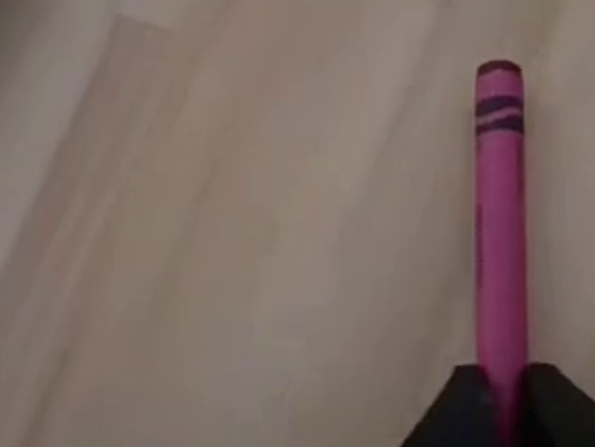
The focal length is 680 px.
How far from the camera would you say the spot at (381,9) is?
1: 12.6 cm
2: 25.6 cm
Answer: 1: 12.6 cm
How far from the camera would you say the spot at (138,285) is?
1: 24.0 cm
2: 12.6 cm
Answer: 2: 12.6 cm
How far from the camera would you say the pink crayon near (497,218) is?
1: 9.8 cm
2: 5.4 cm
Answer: 1: 9.8 cm
